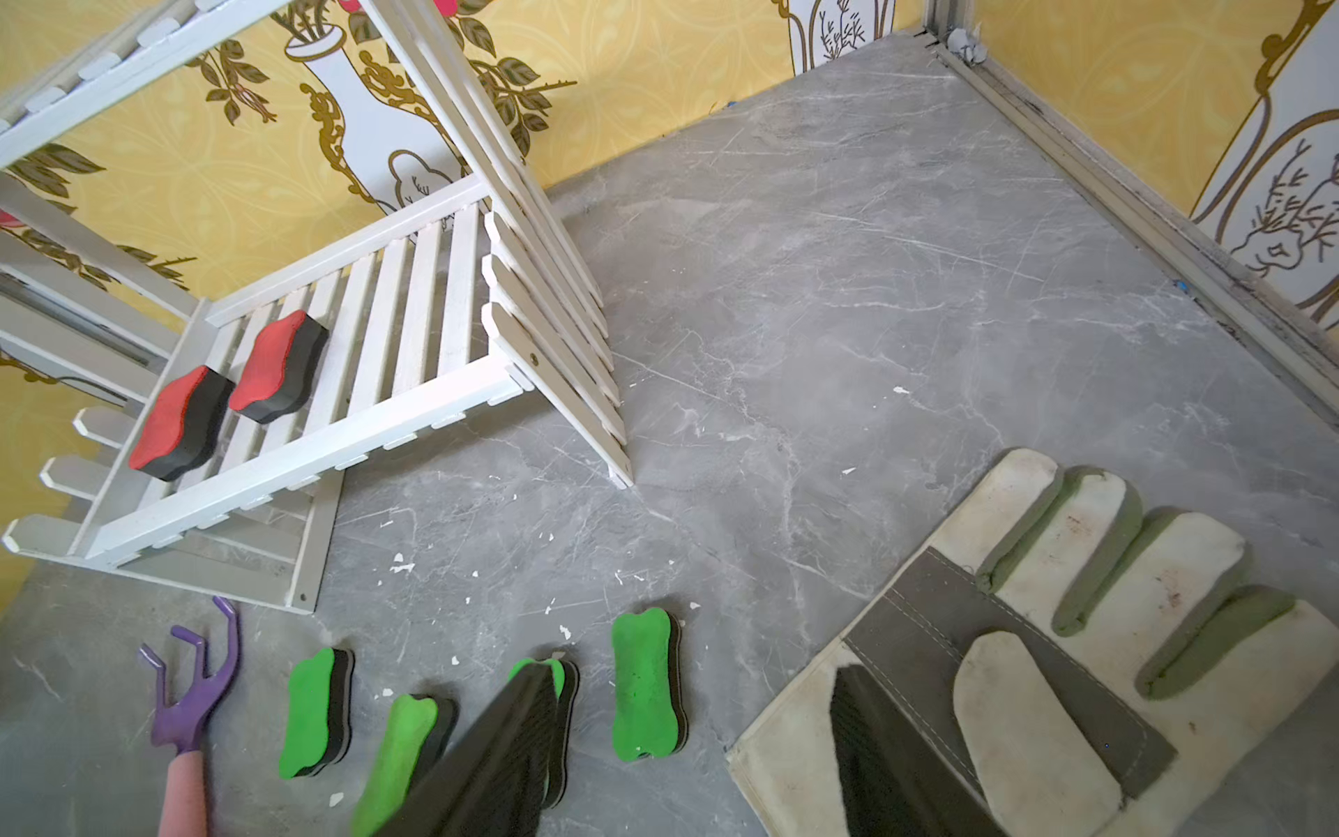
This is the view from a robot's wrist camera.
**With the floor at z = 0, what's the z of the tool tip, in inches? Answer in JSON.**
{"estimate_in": 7.8}

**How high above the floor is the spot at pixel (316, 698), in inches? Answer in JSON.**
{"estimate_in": 0.7}

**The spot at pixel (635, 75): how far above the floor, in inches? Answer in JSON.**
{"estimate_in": 1.9}

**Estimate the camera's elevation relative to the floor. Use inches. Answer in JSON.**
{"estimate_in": 11.9}

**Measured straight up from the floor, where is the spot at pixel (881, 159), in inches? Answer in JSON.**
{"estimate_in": 0.0}

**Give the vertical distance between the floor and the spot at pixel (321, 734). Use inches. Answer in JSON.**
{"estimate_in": 0.6}

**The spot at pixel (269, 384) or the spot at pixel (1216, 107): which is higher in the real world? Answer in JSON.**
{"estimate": "spot at pixel (269, 384)"}

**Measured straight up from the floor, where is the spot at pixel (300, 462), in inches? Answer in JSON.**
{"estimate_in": 5.7}

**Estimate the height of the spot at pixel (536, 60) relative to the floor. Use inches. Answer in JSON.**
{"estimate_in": 4.0}

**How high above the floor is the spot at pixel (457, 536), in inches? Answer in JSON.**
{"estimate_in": 0.0}

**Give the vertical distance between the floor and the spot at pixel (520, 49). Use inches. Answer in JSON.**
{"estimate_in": 4.5}

